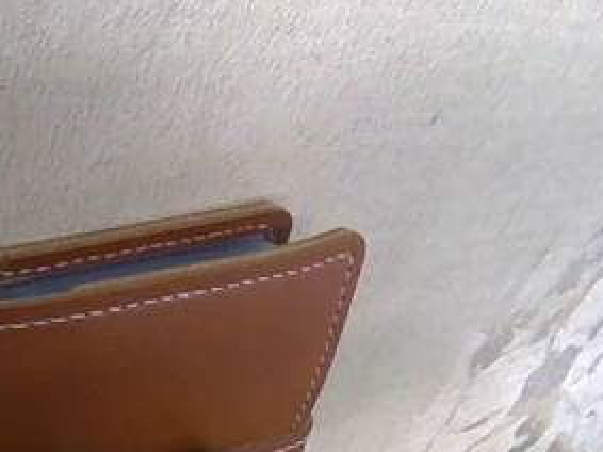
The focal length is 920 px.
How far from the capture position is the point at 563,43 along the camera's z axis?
20.6 centimetres

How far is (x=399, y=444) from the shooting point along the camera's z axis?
0.256 metres

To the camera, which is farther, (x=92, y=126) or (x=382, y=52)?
(x=382, y=52)

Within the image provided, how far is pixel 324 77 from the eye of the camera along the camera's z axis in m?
0.162

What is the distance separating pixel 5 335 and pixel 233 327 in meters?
0.040

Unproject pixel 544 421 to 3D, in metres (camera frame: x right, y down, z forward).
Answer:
(0.077, 0.064, 0.318)

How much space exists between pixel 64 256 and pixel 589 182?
0.152 meters

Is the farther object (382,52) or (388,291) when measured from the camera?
(388,291)

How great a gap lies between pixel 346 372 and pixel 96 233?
0.092 m

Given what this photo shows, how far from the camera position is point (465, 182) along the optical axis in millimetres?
209

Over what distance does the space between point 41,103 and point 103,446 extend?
0.056 meters

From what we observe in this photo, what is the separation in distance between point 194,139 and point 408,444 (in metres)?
0.142

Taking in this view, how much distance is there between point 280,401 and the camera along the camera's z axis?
6.52 inches

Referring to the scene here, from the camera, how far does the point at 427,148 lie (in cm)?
19.3

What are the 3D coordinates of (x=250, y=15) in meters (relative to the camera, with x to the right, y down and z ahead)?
(-0.008, -0.031, 0.143)

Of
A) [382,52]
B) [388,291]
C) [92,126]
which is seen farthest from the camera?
[388,291]

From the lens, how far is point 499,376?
0.274m

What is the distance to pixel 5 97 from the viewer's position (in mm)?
120

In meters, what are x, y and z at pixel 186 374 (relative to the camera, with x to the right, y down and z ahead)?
(-0.019, 0.024, 0.148)

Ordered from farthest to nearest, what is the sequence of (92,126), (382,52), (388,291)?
(388,291) > (382,52) > (92,126)

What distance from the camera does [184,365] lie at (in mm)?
146
